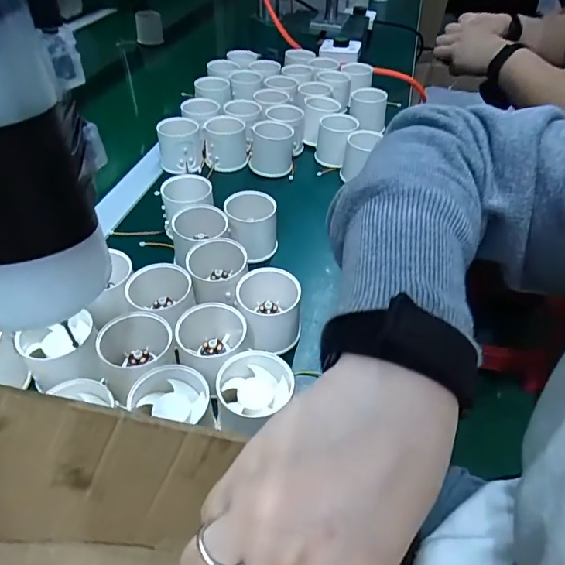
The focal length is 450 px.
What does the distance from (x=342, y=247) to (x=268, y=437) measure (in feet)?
0.426

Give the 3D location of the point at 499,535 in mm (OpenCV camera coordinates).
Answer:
(178, 208, 367)

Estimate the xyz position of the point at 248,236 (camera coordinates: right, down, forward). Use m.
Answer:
(-0.033, -0.045, 0.435)

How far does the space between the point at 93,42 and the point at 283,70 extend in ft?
2.580

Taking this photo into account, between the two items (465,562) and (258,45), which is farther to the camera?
(258,45)

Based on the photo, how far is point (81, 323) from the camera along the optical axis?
1.133ft

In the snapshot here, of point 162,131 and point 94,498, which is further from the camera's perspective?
point 162,131

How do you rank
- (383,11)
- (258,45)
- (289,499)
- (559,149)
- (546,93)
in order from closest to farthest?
(289,499)
(559,149)
(546,93)
(258,45)
(383,11)

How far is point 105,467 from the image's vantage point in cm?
18.4

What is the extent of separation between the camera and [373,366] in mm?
166

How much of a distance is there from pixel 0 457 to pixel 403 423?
0.150m

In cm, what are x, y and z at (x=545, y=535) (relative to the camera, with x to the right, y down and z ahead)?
(13.6, 13.1, 23.3)

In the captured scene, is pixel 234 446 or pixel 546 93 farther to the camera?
pixel 546 93

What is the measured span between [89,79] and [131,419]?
139.9cm

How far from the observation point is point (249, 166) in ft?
1.925

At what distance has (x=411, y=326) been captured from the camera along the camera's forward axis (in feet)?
0.550

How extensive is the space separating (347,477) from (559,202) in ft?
0.591

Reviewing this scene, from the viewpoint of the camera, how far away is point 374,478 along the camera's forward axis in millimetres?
149

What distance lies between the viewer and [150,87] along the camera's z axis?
4.666ft

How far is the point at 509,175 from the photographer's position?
24.5 centimetres

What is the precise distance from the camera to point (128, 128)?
1.533 m

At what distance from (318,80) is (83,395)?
57.1 cm

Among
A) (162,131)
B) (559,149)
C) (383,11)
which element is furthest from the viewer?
(383,11)
